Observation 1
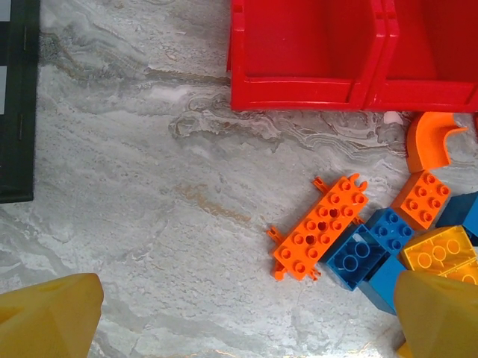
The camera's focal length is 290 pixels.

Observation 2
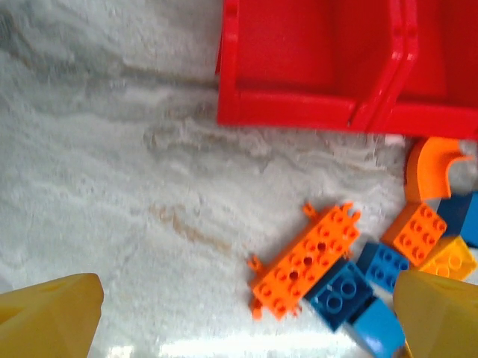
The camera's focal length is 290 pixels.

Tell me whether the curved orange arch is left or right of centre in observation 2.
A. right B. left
A. right
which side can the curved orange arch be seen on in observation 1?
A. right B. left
A. right
